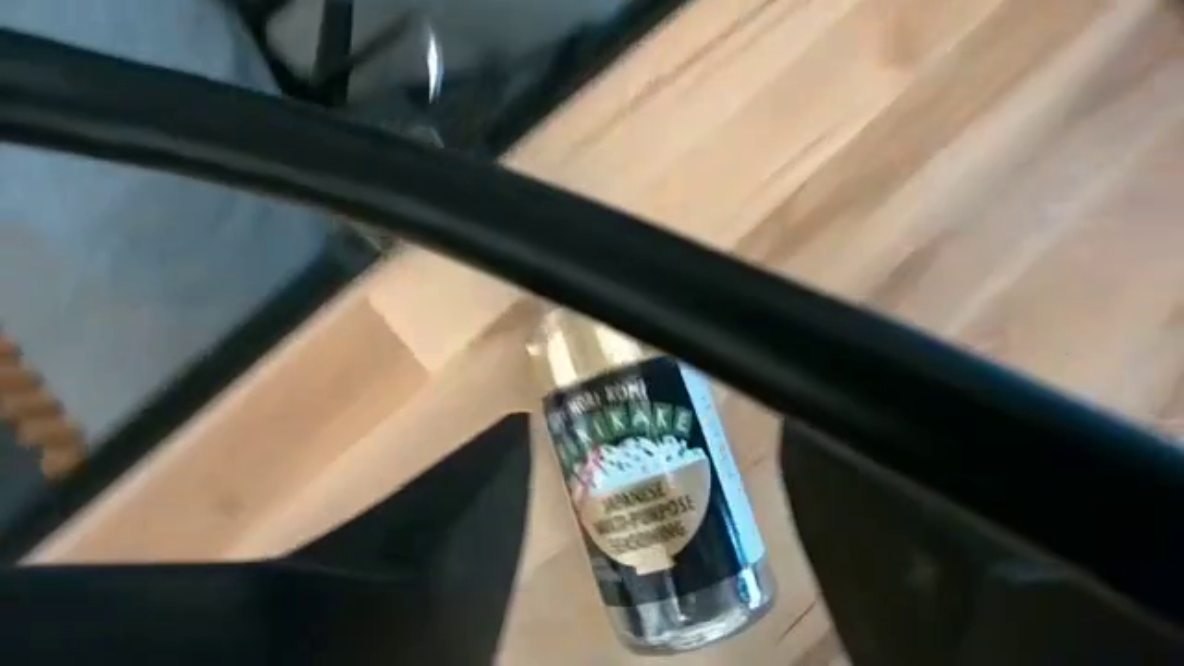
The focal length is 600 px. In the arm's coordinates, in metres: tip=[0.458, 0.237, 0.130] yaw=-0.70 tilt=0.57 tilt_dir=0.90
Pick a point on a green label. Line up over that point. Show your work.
Green label: pixel (646, 500)
Going straight down, the gripper lands at: (660, 437)
Error right in the image ~ 0.001 m
Error up in the image ~ -0.016 m
Image right, in the arm's axes = (cos(yaw), sin(yaw)) = (cos(-0.70), sin(-0.70)) = (0.765, -0.644)
Image up, in the arm's axes = (-sin(yaw), cos(yaw)) = (0.644, 0.765)
Move = error right * image right + error up * image up = 0.001 * (0.765, -0.644) + (-0.016) * (0.644, 0.765) = (-0.010, -0.013) m
New position = tip + move = (0.458, 0.237) + (-0.010, -0.013) = (0.448, 0.224) m
Length of the move = sqrt((-0.010)**2 + (-0.013)**2) = 0.016 m
Already lined up (within 0.02 m)? 0.016 < 0.02, so yes
